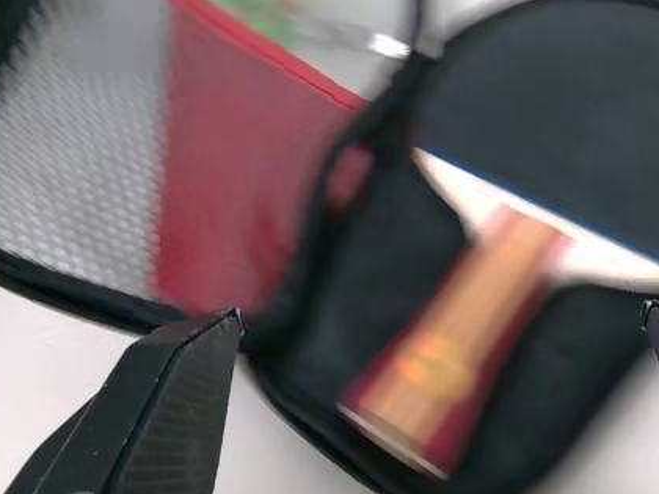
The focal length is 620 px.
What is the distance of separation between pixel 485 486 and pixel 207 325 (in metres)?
0.132

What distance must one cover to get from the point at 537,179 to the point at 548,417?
0.098 metres

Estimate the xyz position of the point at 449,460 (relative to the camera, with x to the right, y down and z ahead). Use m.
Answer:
(0.037, 0.066, 0.185)

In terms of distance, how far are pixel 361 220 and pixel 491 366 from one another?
7.4cm

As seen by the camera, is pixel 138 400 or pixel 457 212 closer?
pixel 138 400

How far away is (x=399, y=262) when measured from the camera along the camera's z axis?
0.230 m

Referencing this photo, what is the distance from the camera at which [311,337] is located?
21.2cm

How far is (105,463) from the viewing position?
62 millimetres

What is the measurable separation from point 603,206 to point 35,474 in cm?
22.7

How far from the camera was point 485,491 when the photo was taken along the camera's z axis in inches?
7.33

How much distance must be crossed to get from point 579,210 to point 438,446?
0.368ft

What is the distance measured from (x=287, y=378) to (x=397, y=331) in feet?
0.138

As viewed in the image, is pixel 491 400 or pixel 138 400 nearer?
pixel 138 400

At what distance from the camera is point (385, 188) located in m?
0.245

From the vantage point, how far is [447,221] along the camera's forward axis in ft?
0.778

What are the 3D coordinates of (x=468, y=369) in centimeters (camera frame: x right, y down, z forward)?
(4.5, 3.9, 19.6)

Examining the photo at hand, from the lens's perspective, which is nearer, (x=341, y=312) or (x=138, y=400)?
(x=138, y=400)

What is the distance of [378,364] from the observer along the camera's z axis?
20.6 centimetres

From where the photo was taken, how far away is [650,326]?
9.9 centimetres

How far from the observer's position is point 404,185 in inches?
9.70

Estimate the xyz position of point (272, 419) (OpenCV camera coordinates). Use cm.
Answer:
(-1.9, 5.9, 21.2)
